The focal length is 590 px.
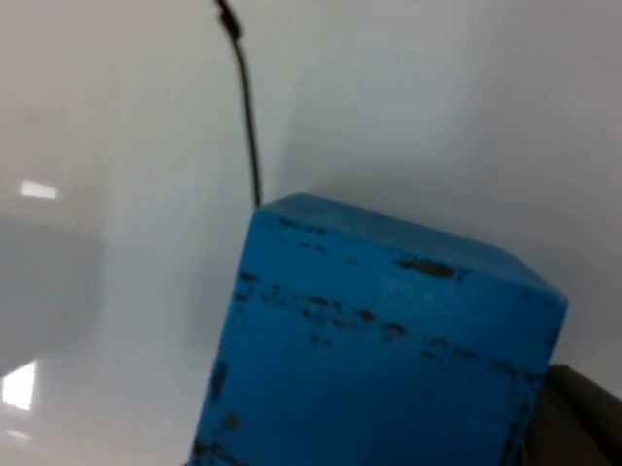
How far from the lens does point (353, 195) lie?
14.5 centimetres

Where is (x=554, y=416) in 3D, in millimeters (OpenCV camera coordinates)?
(39, 27, 95)

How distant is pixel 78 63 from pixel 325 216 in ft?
0.276

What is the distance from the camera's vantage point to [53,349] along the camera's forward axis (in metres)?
0.160

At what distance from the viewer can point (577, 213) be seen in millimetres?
138

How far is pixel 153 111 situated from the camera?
0.489 ft

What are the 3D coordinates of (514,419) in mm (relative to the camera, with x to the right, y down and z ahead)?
(33, 27, 95)

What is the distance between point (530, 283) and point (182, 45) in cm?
10.1

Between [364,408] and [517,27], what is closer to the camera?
[364,408]

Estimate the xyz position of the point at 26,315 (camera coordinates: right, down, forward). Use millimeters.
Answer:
(-76, 18, 160)

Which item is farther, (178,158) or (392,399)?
(178,158)

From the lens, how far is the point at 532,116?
137 mm

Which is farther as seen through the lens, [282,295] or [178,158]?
[178,158]

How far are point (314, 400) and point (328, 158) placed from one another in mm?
65

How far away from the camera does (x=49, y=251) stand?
15.7 centimetres

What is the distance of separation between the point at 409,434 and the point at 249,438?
27mm

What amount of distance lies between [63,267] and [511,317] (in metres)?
0.116

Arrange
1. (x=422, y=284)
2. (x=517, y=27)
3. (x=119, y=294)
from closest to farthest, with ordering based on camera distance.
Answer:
(x=422, y=284), (x=517, y=27), (x=119, y=294)

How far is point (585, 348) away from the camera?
0.142 metres

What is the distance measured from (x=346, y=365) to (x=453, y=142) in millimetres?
66

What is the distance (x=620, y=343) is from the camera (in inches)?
5.53

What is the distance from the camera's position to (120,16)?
148mm

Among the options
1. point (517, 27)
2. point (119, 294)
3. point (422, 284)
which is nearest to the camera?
point (422, 284)
